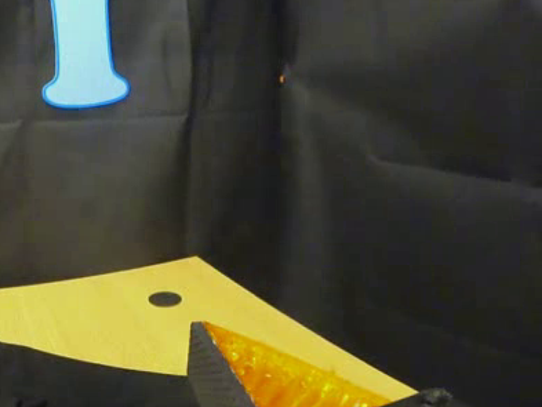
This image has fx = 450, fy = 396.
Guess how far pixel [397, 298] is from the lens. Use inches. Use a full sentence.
From the lens, pixel [397, 298] is about 40.3 inches away.
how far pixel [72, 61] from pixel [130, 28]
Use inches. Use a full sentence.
As the crow flies, pixel [72, 61] to pixel [130, 28] is 5.6 inches.
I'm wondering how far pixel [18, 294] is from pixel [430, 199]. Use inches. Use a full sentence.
Going straight from pixel [430, 199] to pixel [18, 294] covers 32.5 inches.
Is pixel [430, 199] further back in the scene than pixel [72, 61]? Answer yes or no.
Yes
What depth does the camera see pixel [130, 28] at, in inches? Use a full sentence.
Measured from the camera, pixel [130, 28] is 30.8 inches away.
